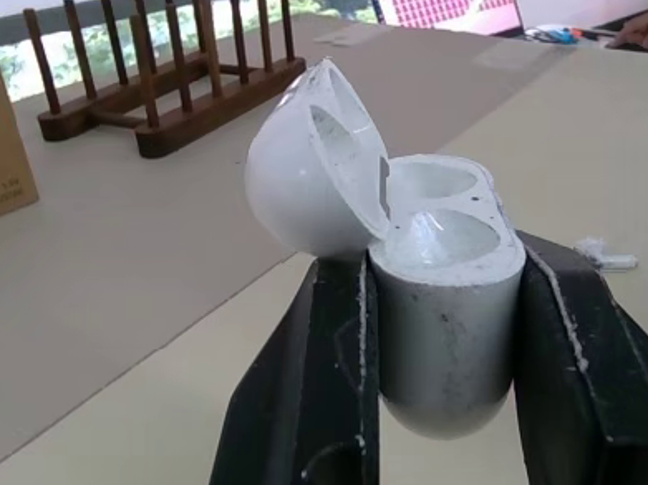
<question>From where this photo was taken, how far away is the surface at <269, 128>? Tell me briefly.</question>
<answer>Maybe 8.4 centimeters.</answer>
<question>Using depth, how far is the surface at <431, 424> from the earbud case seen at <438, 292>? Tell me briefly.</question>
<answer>Roughly 2.1 centimeters.</answer>
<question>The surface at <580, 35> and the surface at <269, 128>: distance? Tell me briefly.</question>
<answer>Close to 122.2 centimeters.</answer>
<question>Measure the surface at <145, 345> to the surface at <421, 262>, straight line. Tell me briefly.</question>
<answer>Around 21.3 centimeters.</answer>
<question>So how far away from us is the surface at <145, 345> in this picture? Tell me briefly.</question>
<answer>About 27.5 centimeters.</answer>
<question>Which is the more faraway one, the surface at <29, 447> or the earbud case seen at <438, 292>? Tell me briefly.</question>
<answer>The surface at <29, 447> is further away.</answer>
